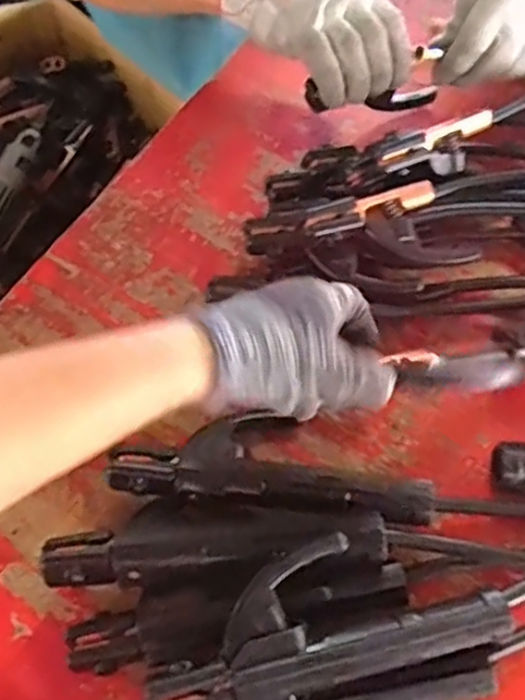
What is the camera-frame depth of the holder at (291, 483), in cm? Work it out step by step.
Opposite edges: (109, 454), (435, 492)
Real size across the line of sight ≈ 21.0 cm
Size in pixels = √((435 − 109)² + (492 − 454)²) = 328 px
Focal length ≈ 720 px
Distance = focal length × real size / size in pixels = 720 × 21.0 / 328 = 46.1 cm
